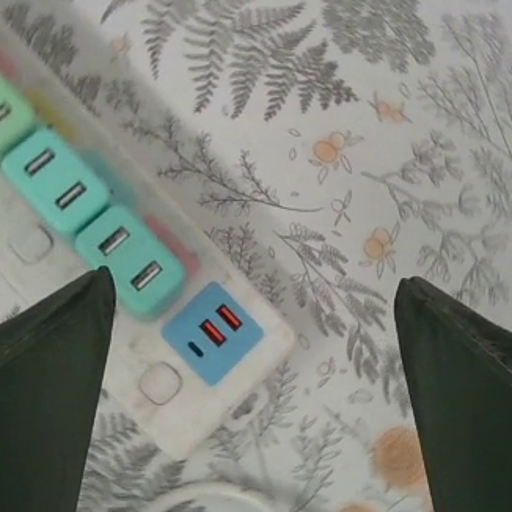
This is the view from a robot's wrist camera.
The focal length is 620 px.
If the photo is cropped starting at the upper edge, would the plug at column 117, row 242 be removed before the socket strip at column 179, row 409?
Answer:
yes
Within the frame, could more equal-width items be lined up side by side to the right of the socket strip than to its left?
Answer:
yes
